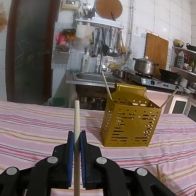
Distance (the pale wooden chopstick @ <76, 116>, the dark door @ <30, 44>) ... 63.3 inches
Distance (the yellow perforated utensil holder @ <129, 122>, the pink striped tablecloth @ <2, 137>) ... 13.6 inches
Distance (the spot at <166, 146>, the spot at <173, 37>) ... 79.7 inches
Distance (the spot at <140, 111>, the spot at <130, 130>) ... 2.4 inches
